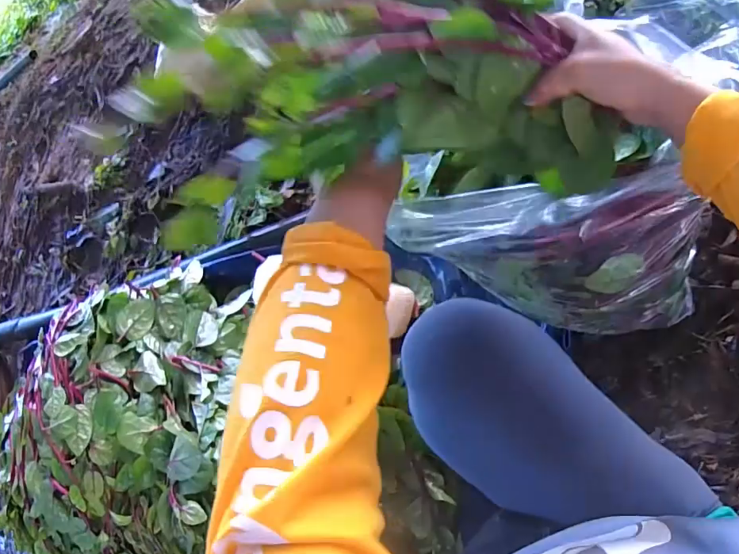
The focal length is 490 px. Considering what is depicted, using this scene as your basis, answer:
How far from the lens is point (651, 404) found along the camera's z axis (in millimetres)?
700

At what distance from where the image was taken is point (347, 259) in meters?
0.321

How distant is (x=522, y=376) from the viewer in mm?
414

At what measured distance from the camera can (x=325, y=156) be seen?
0.371m

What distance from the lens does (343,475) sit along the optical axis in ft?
0.833

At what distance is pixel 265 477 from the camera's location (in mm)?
231

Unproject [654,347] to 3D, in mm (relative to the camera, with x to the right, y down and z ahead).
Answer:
(488, 117, 731)

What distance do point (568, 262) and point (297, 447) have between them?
1.211 feet

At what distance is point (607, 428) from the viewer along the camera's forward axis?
0.399 metres

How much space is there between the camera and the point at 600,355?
0.776 meters

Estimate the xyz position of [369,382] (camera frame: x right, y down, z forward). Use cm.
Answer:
(-0.1, 6.3, 29.0)

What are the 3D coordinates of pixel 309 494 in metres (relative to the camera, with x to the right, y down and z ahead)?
(-0.035, 0.107, 0.228)

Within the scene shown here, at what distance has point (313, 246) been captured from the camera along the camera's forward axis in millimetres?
323

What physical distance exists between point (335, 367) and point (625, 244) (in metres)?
0.352

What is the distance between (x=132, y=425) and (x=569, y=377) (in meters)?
0.707
